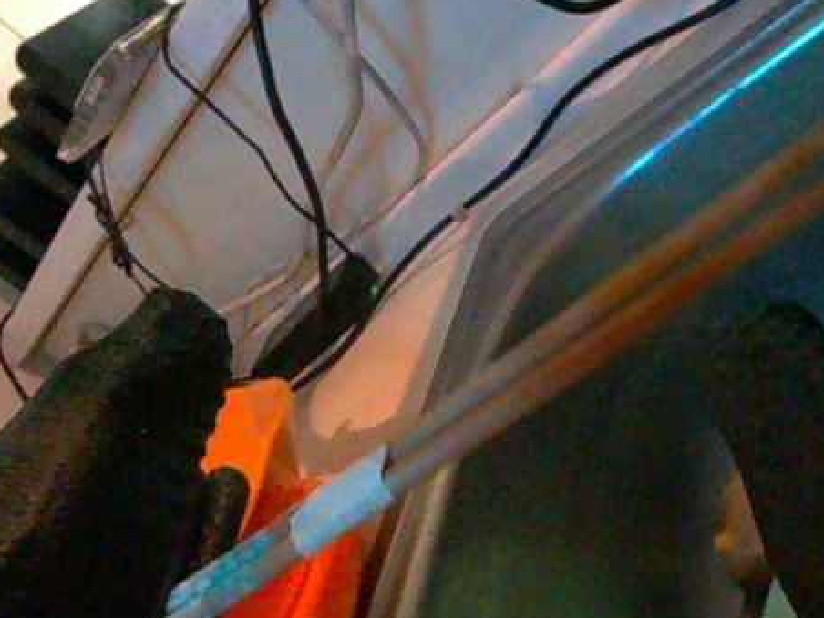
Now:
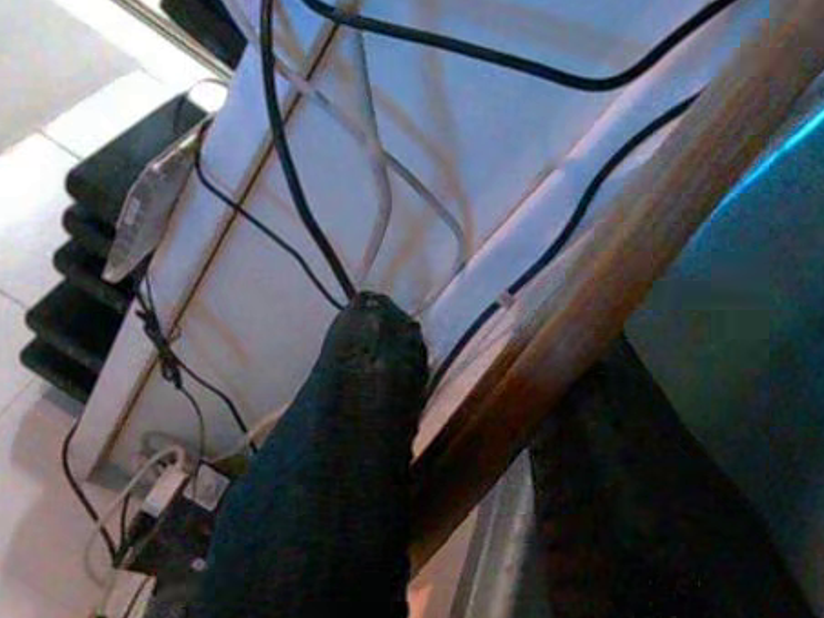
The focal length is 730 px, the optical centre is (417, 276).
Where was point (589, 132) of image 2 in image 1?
[560, 55]
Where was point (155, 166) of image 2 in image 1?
[122, 46]
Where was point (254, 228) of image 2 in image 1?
[217, 119]
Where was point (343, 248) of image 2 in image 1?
[309, 146]
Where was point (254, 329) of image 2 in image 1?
[207, 223]
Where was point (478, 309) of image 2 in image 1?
[433, 220]
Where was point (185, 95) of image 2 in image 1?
out of view
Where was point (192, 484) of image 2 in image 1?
hidden
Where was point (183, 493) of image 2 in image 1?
hidden
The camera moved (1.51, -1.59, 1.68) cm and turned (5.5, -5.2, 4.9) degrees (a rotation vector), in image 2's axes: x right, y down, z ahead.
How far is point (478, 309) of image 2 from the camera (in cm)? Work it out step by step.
In image 1: (433, 220)
Lens distortion: small
Without the rotation = (433, 220) rotated by (-5.5, 5.2, -4.9) degrees = (498, 286)
Disparity in y = 286 - 309 = -23 px
Pixels from centre = 286 - 276 = 10 px
Depth = (focal length × move down - pixels from centre × move ahead) / disparity = (730 × (-1.59) - 10 × 1.68) / (-23) = (-1160.7 - 16.8) / (-23) = -1177.5 / (-23) = 51.2 cm
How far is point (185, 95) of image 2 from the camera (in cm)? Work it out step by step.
In image 1: out of view, so can't triangulate
Depth by eye ≈ 75.9 cm
